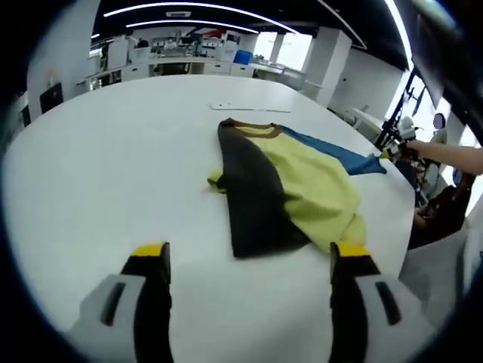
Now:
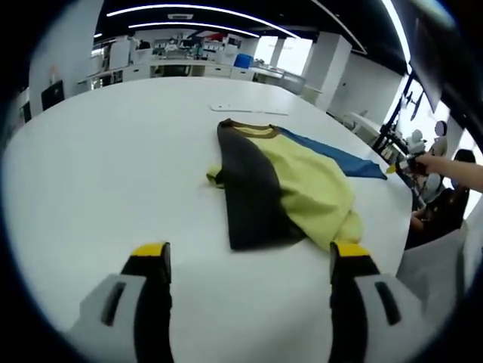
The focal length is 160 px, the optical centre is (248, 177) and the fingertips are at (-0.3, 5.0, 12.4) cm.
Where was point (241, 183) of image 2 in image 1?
[242, 187]
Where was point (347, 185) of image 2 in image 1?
[352, 187]
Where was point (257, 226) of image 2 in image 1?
[260, 232]
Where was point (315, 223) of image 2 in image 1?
[318, 227]
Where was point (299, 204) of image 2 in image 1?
[304, 209]
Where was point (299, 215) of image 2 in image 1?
[303, 220]
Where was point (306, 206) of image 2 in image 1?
[310, 211]
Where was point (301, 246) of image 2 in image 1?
[305, 251]
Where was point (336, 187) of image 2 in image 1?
[341, 189]
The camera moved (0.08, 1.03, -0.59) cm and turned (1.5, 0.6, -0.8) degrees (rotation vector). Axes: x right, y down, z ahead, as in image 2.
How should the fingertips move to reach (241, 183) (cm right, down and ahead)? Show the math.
Same point in image 1: (242, 187)
Lens distortion: small
With the camera's turn undone = (242, 187) rotated by (-1.5, -0.6, 0.8) degrees = (240, 191)
Disparity in y = 191 − 183 = 8 px, too small to triangulate
Depth ≈ 20.0 cm
Right of the camera = (x − centre x) × depth / focal length = (241 − 248) × 20.0 / 160 = -0.9 cm
Down from the camera = (y − centre y) × depth / focal length = (183 − 177) × 20.0 / 160 = 0.8 cm
Offset = (right, down, depth) − fingertips = (-0.9, 0.8, 20.0) − (-0.3, 5.0, 12.4) = (-0.6, -4.2, 7.6) cm
Between the fingers? no
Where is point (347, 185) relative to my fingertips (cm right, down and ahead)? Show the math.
Same point in image 1: (352, 187)
Lens distortion: too large to triangulate
Depth ≈ 22.9 cm
Right of the camera ≈ 16.5 cm
Down from the camera ≈ 1.3 cm
Offset = (right, down, depth) − fingertips = (16.5, 1.3, 22.9) − (-0.3, 5.0, 12.4) = (16.8, -3.7, 10.5) cm
Between the fingers? no
